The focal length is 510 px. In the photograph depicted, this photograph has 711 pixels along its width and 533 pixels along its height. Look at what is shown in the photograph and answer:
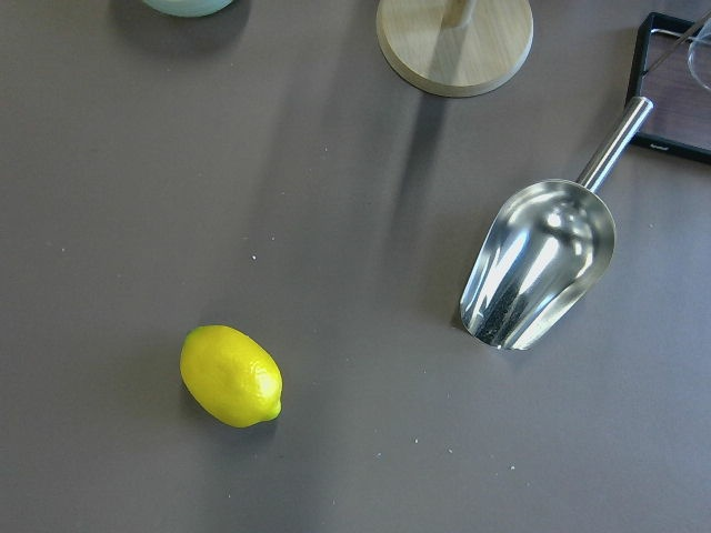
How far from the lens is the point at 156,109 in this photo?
1.560 ft

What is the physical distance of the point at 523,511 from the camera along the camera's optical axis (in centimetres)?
40.9

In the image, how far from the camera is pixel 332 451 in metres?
0.42

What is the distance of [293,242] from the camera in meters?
0.45

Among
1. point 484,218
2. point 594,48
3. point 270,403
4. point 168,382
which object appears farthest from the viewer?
point 594,48

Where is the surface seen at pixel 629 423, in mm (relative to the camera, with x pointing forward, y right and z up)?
(425, 226, -132)

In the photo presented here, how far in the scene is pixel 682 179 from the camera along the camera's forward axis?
46.9cm

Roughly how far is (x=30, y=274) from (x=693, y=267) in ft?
1.90

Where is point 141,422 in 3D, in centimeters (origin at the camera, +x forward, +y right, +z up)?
(41.9, -17.6, -12.9)

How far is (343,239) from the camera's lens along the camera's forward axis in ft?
1.49

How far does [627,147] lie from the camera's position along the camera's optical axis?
1.558ft

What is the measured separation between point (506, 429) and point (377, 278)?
164 millimetres

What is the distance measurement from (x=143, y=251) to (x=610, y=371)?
41.3cm

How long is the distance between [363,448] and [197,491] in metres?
0.14

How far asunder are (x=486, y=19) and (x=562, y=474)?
41.2 centimetres

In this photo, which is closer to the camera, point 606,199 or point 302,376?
point 302,376

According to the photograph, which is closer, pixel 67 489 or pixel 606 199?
pixel 67 489

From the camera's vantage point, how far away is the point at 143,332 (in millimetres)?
434

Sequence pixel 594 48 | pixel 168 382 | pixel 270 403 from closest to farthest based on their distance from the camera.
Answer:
pixel 270 403 < pixel 168 382 < pixel 594 48

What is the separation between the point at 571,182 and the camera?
423 mm

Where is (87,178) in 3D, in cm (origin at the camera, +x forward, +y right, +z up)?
(46.1, -24.2, 7.8)

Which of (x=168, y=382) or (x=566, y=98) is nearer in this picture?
(x=168, y=382)

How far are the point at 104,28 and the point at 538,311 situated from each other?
478mm
